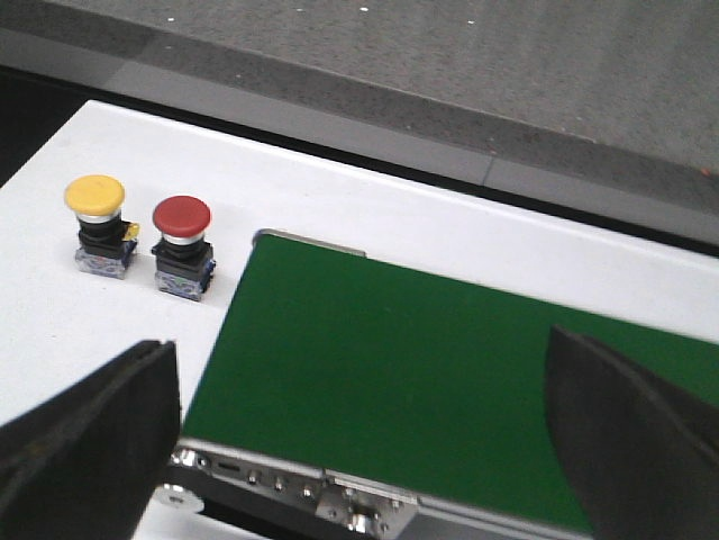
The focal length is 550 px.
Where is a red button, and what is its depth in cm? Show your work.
Position in the image: (181, 216)
Endpoints: (153, 217), (210, 217)
Apparent size = 210 - 153 = 57 px
True size ≈ 3.7 cm
Depth = focal length * true size / apparent size = 550 * 3.7 / 57 = 35.7 cm
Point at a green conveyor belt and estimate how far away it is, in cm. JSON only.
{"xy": [383, 371], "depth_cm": 33.2}
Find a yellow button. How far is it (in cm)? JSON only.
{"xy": [96, 194], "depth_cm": 37.8}
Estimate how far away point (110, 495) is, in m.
0.080
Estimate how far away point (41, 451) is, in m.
0.066
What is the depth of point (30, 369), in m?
0.363
